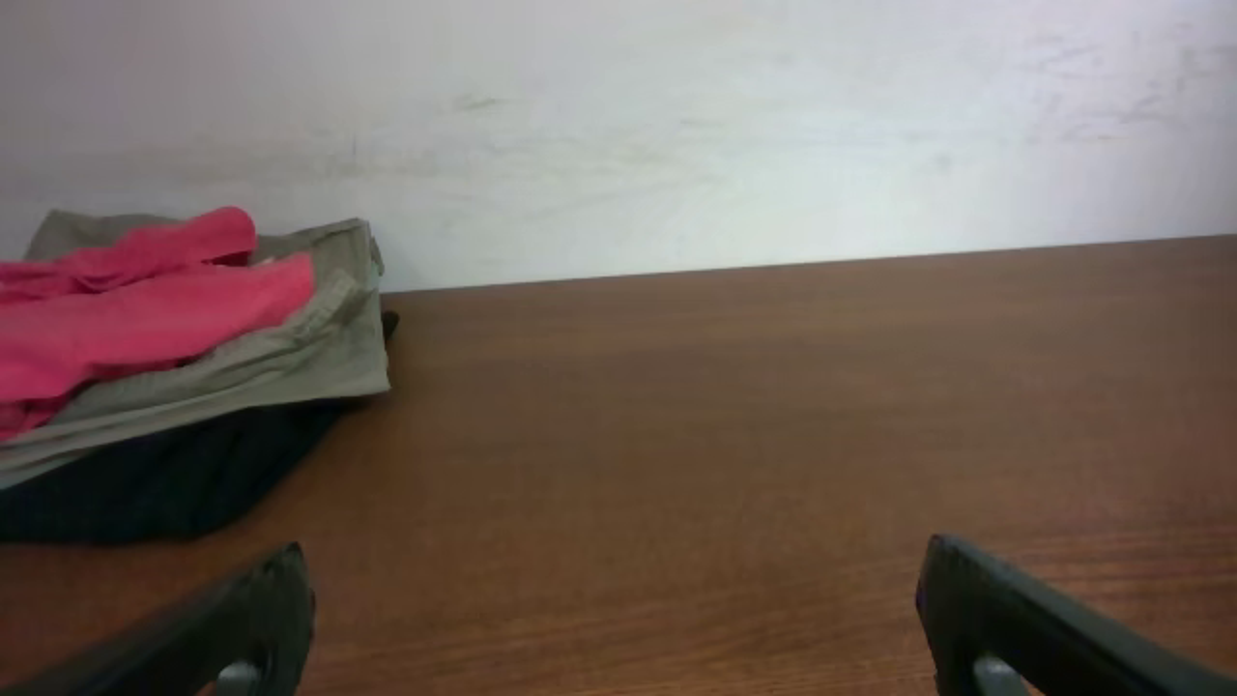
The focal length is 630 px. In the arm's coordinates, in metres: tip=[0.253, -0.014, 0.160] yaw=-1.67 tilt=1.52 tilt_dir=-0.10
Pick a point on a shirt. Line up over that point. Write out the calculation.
Shirt: at (134, 308)
Spot straight below the gripper: below the picture
Offset right in the picture ≈ -0.305 m
Offset up in the picture ≈ 0.285 m
Picture right, in the arm's axes = (cos(yaw), sin(yaw)) = (cos(-1.67), sin(-1.67)) = (-0.099, -0.995)
Picture up, in the arm's axes = (-sin(yaw), cos(yaw)) = (0.995, -0.099)
Move = offset right × picture right + offset up × picture up = -0.305 × (-0.099, -0.995) + 0.285 × (0.995, -0.099) = (0.314, 0.275) m
Goal = tip + move = (0.253, -0.014) + (0.314, 0.275) = (0.567, 0.261) m
Length of the move = √(0.314² + 0.275²) = 0.417 m
Lined up before the move (within 0.02 m)? 0.417 ≥ 0.02, so no
